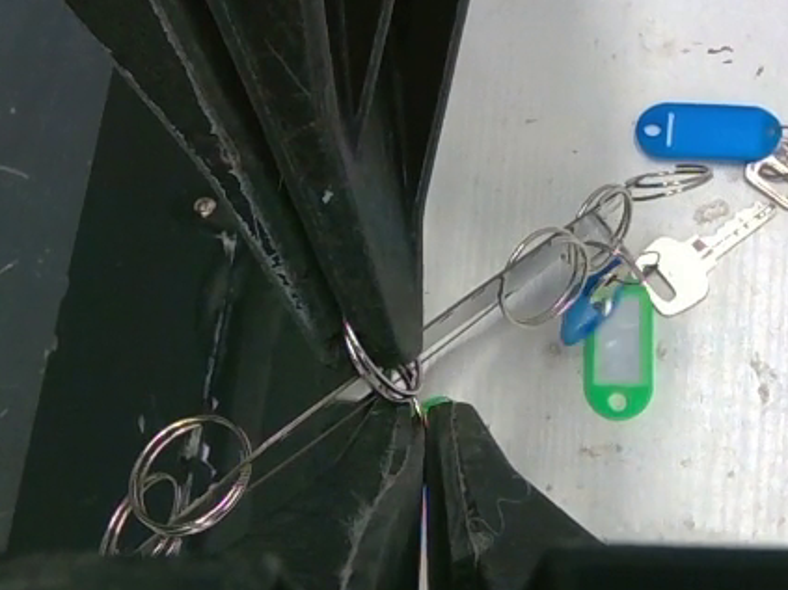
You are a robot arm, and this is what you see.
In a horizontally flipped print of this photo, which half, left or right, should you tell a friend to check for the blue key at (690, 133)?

Left

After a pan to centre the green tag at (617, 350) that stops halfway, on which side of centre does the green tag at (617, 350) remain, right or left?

Right

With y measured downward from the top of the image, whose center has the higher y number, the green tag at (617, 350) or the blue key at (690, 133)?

The green tag

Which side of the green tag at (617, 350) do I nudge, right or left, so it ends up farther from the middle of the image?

Left

